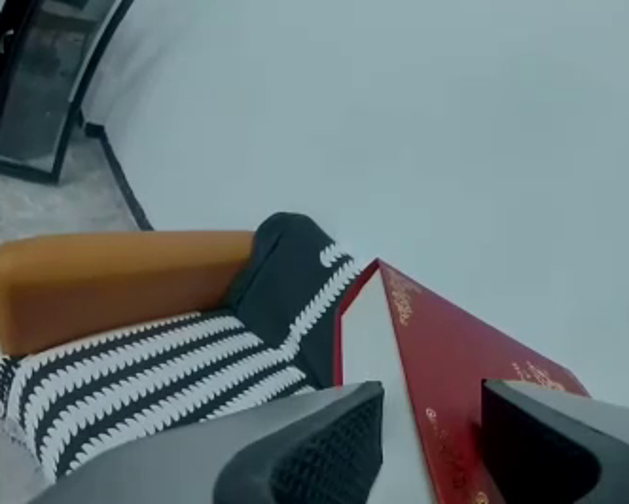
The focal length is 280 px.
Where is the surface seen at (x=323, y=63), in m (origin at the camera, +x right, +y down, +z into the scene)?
(-0.010, -0.570, 0.805)

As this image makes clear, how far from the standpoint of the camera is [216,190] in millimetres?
1062

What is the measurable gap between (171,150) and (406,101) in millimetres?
996

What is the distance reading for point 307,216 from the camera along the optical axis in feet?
2.772

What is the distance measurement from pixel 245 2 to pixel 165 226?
37.22 inches

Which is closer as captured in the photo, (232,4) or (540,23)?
(540,23)

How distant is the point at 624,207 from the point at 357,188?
0.695m

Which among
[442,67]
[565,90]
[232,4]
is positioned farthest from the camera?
[232,4]

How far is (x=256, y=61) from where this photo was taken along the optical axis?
0.948m

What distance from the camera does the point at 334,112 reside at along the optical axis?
31.12 inches

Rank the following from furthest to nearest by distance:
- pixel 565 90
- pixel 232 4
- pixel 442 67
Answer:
1. pixel 232 4
2. pixel 442 67
3. pixel 565 90

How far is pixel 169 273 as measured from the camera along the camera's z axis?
62.9cm

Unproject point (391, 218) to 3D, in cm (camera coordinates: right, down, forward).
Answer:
(19.2, -8.6, 71.9)

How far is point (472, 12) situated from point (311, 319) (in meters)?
0.940

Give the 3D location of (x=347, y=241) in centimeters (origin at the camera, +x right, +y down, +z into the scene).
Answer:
(8.8, -2.8, 79.1)

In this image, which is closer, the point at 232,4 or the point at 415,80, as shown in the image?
the point at 415,80

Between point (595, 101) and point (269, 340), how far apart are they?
104.9cm

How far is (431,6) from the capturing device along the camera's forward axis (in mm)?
614

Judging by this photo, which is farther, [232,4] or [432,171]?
[232,4]

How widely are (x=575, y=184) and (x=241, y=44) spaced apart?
120.8cm

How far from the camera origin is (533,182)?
0.518 m

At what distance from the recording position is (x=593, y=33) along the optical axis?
1.232ft

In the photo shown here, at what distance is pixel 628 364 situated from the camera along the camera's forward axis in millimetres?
401
